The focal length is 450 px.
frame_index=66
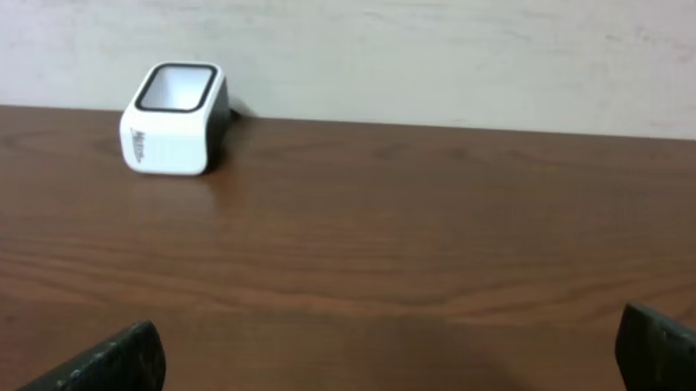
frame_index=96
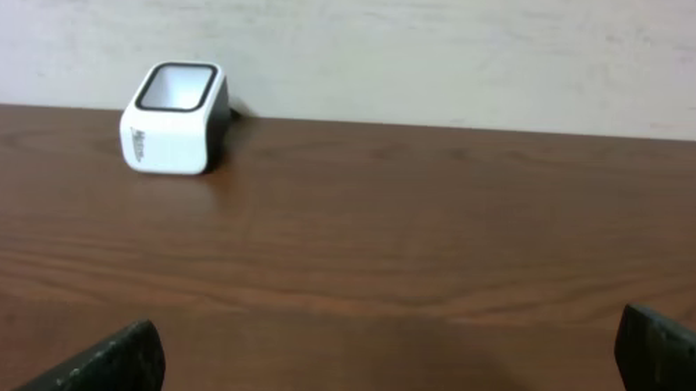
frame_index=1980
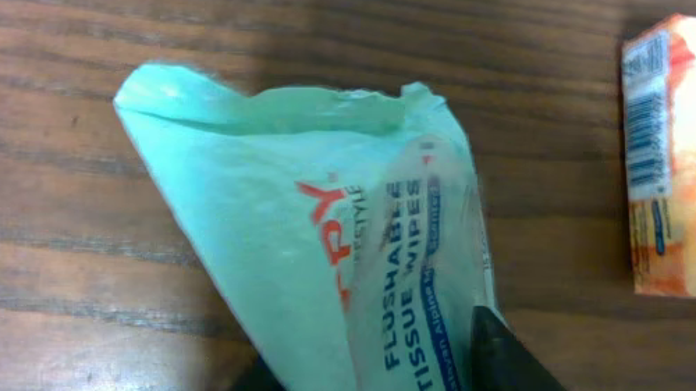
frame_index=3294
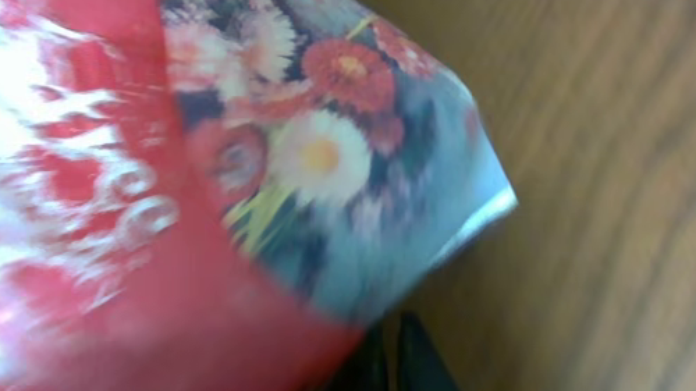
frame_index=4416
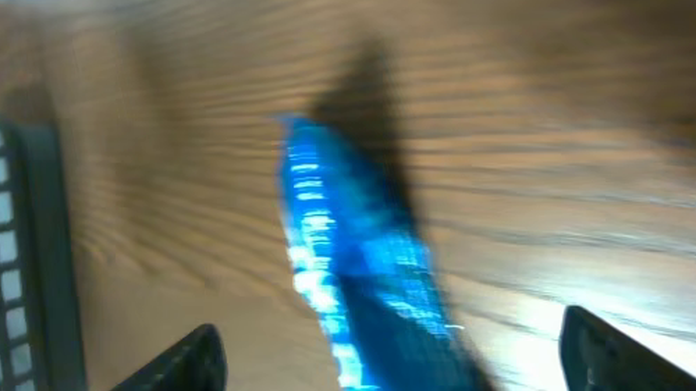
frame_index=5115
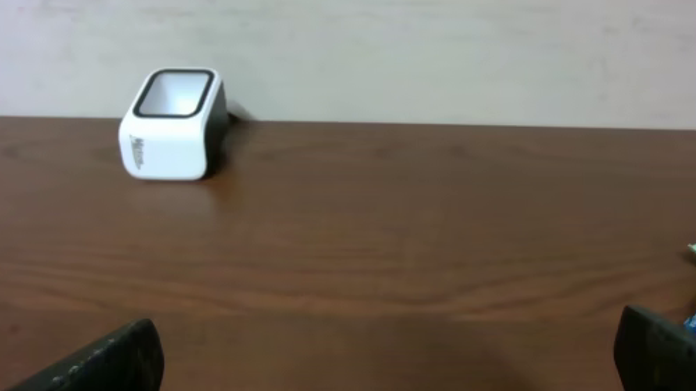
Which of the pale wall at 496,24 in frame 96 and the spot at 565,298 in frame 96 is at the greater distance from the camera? the pale wall at 496,24 in frame 96
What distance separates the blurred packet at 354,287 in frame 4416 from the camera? about 16.9 cm
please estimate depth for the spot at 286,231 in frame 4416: about 24.4 cm
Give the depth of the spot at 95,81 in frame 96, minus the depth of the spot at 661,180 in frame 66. 10.4 cm
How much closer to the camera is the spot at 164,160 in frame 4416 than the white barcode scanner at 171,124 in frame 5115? 14.0 cm
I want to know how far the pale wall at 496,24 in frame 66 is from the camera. about 51.4 cm
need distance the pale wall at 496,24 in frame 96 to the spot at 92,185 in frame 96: about 46.8 cm
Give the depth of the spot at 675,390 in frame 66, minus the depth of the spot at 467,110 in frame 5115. -52.2 cm
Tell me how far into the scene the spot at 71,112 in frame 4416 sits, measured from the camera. about 43.1 cm
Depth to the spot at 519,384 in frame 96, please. about 27.5 cm
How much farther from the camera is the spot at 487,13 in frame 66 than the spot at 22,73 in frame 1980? 40.1 cm
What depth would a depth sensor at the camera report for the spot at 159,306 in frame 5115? about 33.7 cm
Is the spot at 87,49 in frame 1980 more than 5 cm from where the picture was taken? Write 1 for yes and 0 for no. 1
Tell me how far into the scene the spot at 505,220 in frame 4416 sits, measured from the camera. about 15.9 cm
